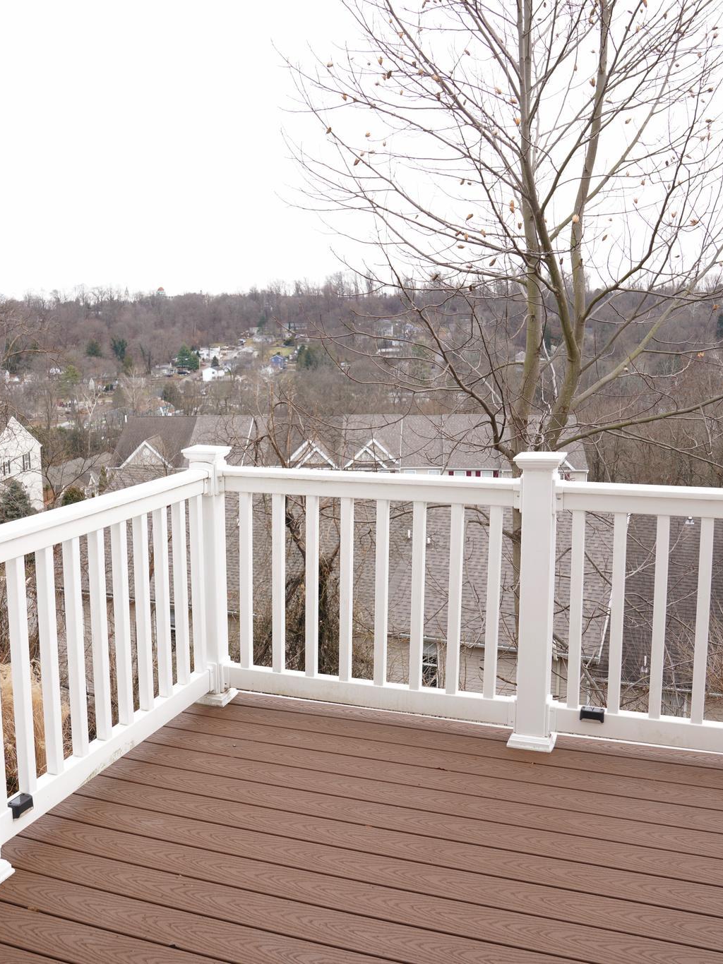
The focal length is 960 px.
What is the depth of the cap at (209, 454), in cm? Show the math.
Endpoints: (182, 453), (231, 450)
Physical span ≈ 19.1 cm
Span in pixels = √((231 − 182)² + (453 − 450)²) = 49 px
Distance = focal length × physical span / span in pixels = 960 × 19.1 / 49 = 374.2 cm
